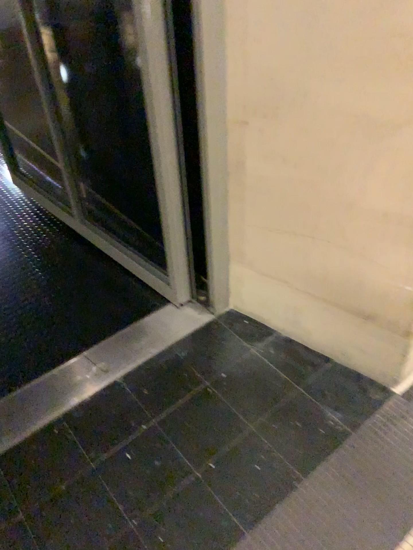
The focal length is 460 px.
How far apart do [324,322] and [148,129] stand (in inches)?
30.9

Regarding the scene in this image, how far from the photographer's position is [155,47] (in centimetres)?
115

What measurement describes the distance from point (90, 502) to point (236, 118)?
1.05m

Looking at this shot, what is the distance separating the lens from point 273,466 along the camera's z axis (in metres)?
1.20

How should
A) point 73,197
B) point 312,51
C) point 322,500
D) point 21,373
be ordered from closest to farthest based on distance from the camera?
1. point 312,51
2. point 322,500
3. point 21,373
4. point 73,197

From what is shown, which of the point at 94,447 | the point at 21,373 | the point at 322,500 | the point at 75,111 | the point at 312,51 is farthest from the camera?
the point at 75,111

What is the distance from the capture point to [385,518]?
109 centimetres

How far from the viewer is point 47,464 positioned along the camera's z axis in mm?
1243

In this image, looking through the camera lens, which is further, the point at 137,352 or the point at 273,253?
the point at 137,352

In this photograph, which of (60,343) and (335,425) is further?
(60,343)

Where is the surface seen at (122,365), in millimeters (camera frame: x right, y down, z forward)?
(-271, 315, 1492)

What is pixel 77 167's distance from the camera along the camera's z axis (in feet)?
5.85

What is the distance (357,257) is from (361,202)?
0.55ft

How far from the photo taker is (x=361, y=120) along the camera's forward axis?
0.99 m

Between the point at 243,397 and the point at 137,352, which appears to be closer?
the point at 243,397

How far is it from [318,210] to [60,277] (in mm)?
1155

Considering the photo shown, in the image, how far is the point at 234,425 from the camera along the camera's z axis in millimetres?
1299

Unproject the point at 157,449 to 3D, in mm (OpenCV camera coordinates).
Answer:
(-134, 497, 1259)

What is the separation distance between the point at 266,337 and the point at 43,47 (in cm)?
126

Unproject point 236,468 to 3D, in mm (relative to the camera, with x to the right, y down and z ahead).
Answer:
(82, 525, 1201)

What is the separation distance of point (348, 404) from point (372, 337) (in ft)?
0.68

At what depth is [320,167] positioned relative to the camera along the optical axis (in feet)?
3.66

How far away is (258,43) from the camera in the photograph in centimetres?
104
